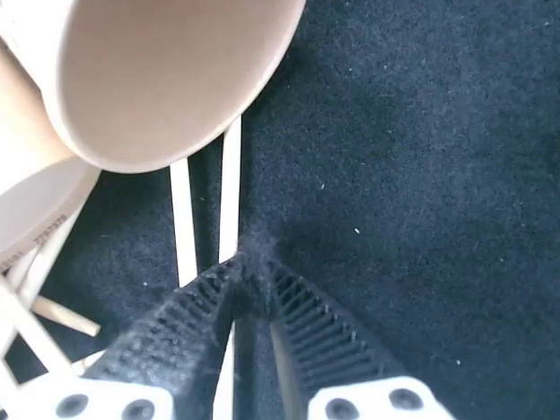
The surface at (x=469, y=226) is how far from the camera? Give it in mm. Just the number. 144
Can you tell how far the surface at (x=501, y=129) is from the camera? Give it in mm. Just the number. 141
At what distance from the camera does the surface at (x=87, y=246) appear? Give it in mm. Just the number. 154
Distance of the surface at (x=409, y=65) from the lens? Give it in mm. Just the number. 144
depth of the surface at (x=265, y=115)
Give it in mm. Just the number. 149
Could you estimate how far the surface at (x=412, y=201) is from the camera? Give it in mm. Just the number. 145
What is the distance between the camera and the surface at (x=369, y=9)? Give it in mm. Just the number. 146
